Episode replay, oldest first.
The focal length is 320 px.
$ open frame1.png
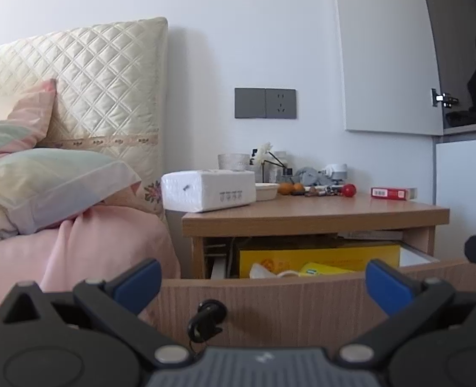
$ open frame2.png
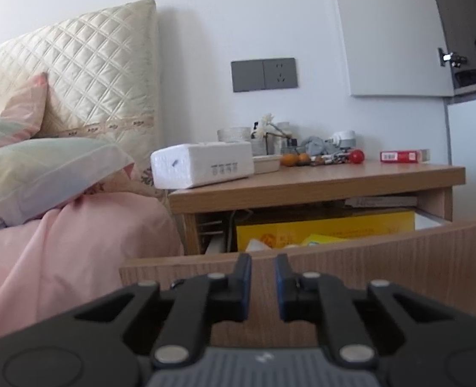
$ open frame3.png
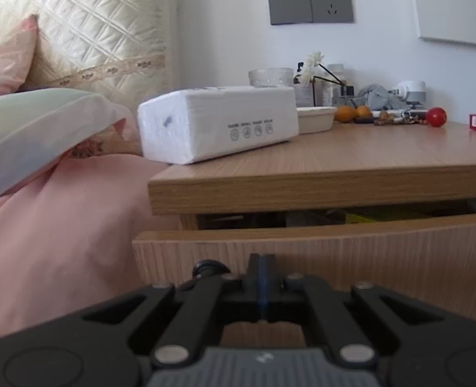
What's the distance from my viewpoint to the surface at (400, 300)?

79 millimetres

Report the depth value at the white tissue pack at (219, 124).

252 millimetres

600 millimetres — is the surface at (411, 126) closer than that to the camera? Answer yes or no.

Yes

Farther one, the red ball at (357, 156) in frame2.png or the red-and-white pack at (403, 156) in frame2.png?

The red ball

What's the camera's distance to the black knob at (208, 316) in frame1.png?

225 millimetres

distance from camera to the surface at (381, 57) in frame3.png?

564 millimetres

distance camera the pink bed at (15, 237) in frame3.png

205 millimetres

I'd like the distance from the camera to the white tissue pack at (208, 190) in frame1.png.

455 millimetres

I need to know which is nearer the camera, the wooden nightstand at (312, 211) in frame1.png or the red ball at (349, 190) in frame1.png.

The wooden nightstand

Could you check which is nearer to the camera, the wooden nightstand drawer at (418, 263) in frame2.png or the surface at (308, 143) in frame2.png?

The wooden nightstand drawer at (418, 263) in frame2.png

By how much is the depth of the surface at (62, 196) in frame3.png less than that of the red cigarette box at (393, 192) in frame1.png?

282 millimetres

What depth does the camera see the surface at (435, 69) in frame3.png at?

549 millimetres

